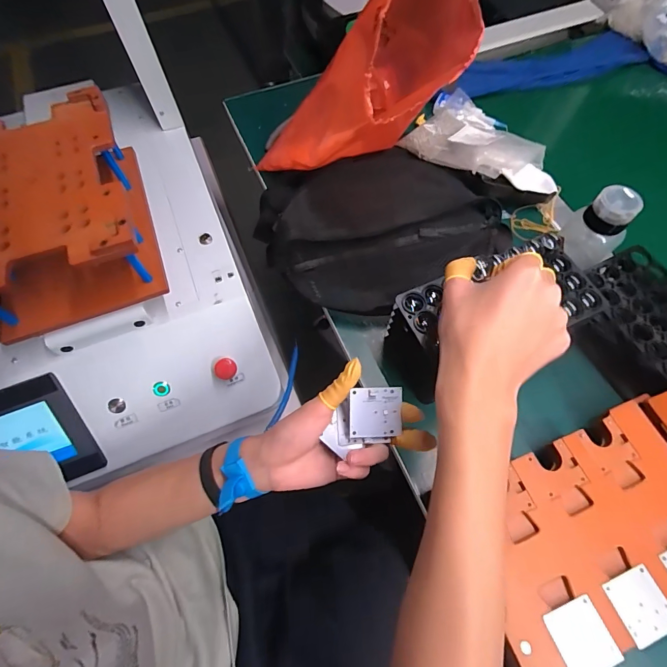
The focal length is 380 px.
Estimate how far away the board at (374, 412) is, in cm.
33.9
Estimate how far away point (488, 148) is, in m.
0.549
